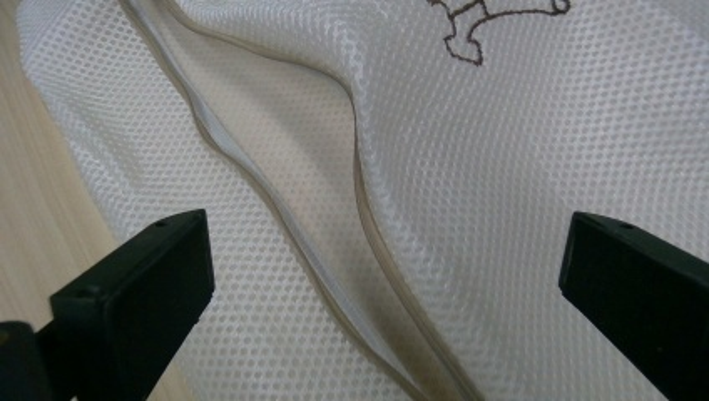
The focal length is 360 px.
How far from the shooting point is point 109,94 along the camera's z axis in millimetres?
194

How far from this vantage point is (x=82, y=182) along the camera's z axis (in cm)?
18.7

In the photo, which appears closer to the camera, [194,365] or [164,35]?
[194,365]

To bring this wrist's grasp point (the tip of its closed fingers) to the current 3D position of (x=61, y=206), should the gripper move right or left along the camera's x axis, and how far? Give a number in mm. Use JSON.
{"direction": "left", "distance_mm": 158}

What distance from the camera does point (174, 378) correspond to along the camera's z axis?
0.155 m

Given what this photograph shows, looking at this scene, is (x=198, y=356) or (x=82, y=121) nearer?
(x=198, y=356)

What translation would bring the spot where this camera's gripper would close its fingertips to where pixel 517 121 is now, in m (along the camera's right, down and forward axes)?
(0.074, -0.049, 0.070)

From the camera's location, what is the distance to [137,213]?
17.1 centimetres

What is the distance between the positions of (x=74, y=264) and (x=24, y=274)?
2.5cm

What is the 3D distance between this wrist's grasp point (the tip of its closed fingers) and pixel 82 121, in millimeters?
180

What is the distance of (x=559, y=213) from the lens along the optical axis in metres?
0.169

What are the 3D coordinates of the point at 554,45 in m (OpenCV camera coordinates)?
(0.107, -0.083, 0.191)

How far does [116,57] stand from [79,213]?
0.086m

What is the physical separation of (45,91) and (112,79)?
37 mm

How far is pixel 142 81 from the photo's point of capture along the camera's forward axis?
0.638 feet

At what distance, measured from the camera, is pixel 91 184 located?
0.599 feet

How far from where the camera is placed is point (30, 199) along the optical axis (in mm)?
186

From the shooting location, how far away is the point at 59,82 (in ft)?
0.636

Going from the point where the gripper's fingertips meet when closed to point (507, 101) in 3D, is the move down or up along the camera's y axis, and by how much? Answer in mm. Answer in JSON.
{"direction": "up", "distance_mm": 60}

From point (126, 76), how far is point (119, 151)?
4.4 cm

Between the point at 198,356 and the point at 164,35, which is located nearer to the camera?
the point at 198,356

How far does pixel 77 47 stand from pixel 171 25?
49mm

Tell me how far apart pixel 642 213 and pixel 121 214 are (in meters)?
0.246

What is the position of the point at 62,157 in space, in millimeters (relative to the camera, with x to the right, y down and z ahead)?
(-155, -23, 192)

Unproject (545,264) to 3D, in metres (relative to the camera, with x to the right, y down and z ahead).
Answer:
(0.086, 0.028, 0.161)
